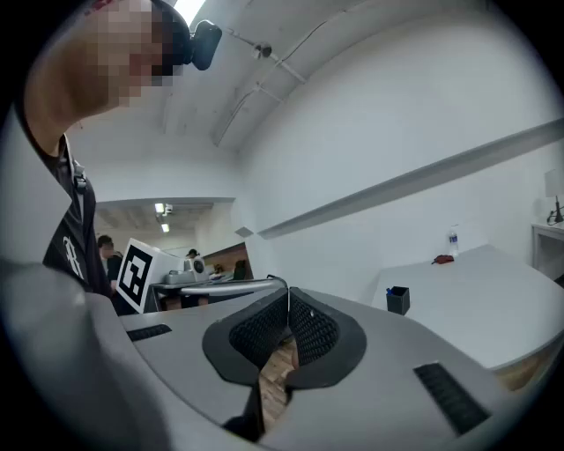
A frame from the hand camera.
Operator: Work out how far the spot at (321, 248) is from the camera's viewpoint. Measure in meters.
Robot: about 1.268 metres
Operator: Does the spot at (306, 149) appear deeper in the image than the spot at (406, 223)?
Robot: yes
Operator: Along the camera's optical axis, how much farther is the spot at (211, 248) than the spot at (356, 159) in meters?
Robot: about 2.644 metres
Operator: So how far away from us is the spot at (307, 203) in this picture in meters?
Robot: about 1.177 metres
Operator: In this image, is the spot at (181, 142) over 3 metres away from the camera?
Robot: no
Operator: How far apart, point to point, are the spot at (181, 142) and the spot at (321, 248) in meters?
Robot: about 2.288 metres
